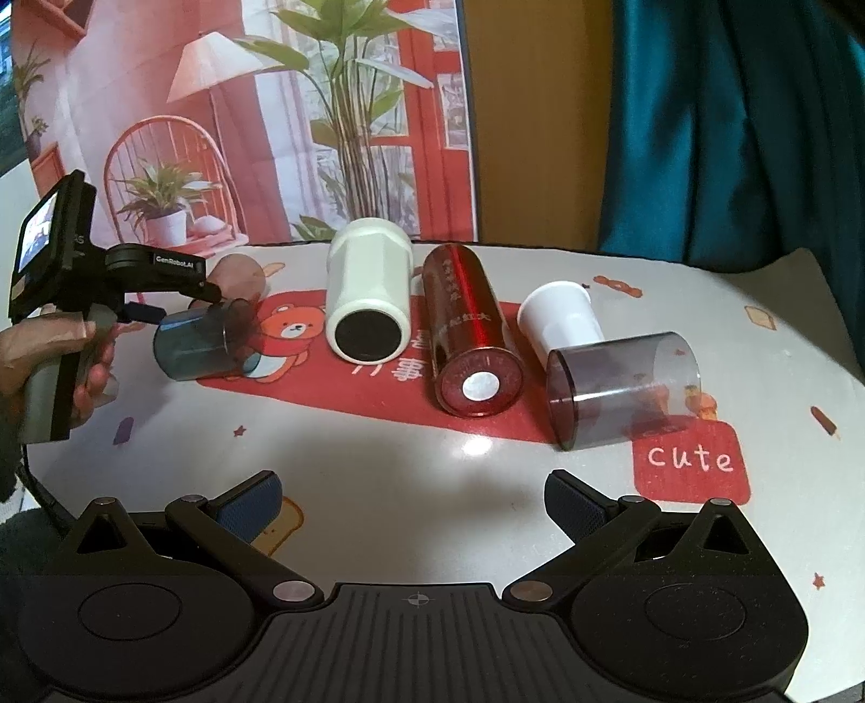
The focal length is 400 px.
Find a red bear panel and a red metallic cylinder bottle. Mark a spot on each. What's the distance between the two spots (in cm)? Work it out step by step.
Red bear panel: pixel (378, 395), depth ≈ 31.6 cm
Red metallic cylinder bottle: pixel (464, 324), depth ≈ 27.8 cm
Gap in the image plane ≈ 8.1 cm
Depth gap = 31.6 - 27.8 = 3.8 cm
Total distance = √(gap in the image plane² + depth gap²) = √(8.1² + 3.8²) = 8.9 cm
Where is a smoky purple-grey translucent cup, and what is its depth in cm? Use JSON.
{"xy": [621, 390], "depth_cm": 21.7}
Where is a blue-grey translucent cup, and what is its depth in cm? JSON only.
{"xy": [199, 346], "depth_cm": 32.8}
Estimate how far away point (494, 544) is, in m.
0.21
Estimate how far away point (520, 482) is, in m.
0.24
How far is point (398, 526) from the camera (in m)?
0.23
